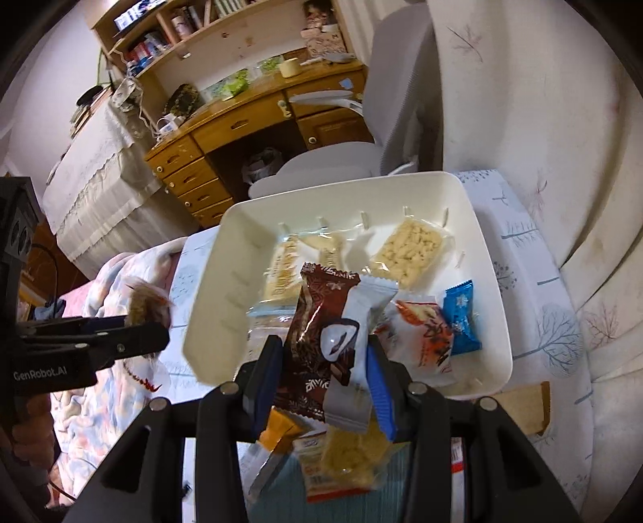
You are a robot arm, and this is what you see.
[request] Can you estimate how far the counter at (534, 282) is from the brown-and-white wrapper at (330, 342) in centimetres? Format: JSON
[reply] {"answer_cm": 30}
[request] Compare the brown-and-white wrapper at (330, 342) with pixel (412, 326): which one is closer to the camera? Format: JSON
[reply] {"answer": "brown-and-white wrapper at (330, 342)"}
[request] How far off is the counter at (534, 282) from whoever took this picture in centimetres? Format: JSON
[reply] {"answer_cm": 23}
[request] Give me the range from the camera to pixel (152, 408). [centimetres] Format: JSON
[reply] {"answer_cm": 6}
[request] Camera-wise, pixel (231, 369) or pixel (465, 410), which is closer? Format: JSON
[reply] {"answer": "pixel (465, 410)"}
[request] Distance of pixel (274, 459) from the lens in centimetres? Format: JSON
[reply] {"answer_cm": 21}
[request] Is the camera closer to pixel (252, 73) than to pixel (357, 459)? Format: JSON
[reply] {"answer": false}
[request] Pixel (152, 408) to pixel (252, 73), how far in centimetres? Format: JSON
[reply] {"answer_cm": 164}
